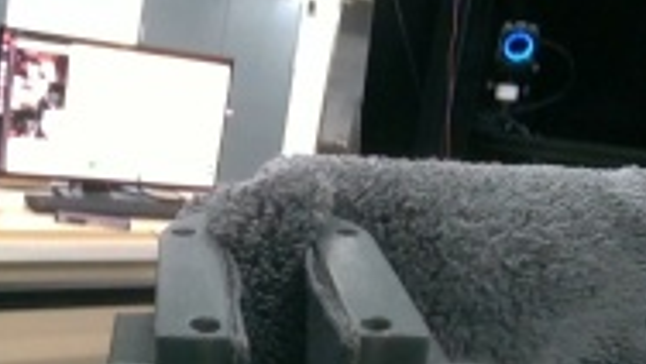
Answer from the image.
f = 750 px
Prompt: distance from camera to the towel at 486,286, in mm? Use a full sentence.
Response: The camera is separated from the towel at 486,286 by 139 mm.

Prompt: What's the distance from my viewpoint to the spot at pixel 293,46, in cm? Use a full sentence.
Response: The spot at pixel 293,46 has a depth from the camera of 528.5 cm.

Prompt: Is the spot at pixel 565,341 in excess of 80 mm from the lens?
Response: yes

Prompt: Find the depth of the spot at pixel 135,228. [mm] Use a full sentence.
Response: In this image, the depth of the spot at pixel 135,228 is roughly 1582 mm.

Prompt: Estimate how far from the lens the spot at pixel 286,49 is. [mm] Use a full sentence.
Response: The spot at pixel 286,49 appears at a camera distance of 5263 mm.

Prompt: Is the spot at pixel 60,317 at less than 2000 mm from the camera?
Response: yes

